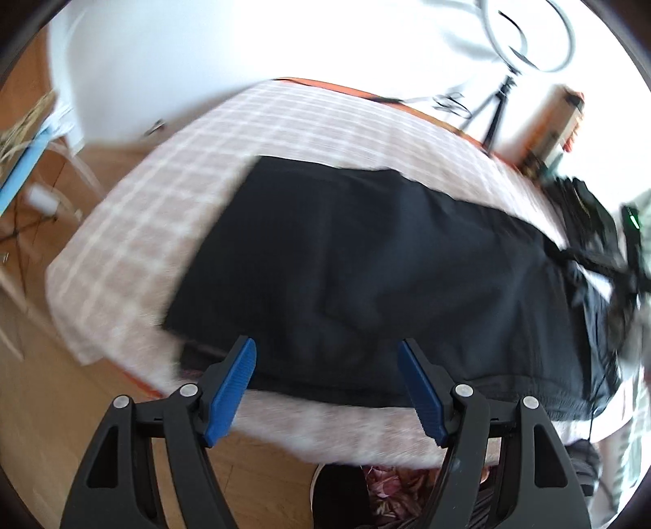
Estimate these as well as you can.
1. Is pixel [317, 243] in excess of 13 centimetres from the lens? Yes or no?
Yes.
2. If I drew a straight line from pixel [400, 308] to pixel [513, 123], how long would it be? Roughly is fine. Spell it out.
Sixty-three centimetres.
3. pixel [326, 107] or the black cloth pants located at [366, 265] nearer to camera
The black cloth pants located at [366, 265].
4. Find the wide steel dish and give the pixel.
Can't see any wide steel dish.
